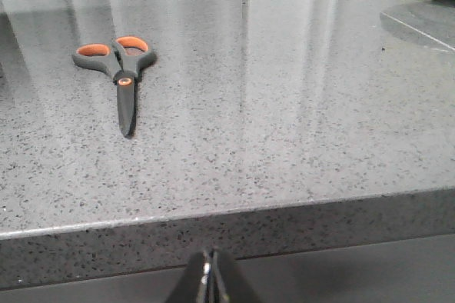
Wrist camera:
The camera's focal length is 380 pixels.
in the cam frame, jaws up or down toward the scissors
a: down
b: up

b

